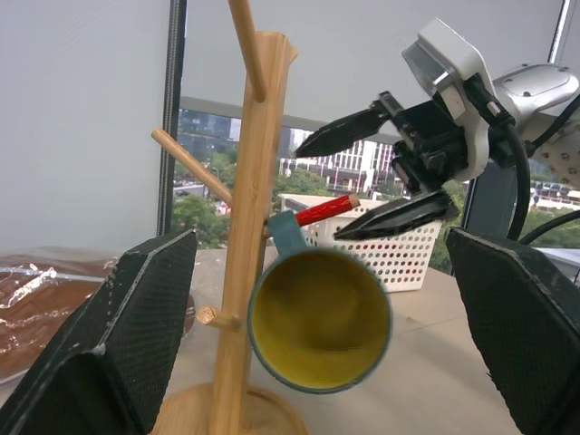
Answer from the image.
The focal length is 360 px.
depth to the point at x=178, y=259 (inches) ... 3
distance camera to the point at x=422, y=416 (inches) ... 13
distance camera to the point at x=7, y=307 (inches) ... 11
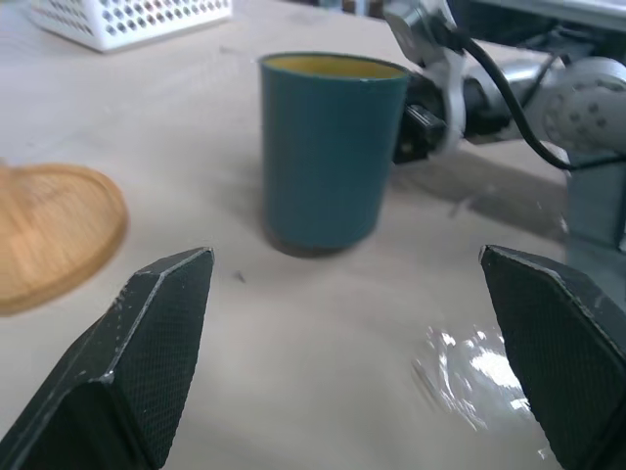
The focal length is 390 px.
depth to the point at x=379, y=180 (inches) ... 9
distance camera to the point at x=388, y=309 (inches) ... 8
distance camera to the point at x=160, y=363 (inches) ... 3
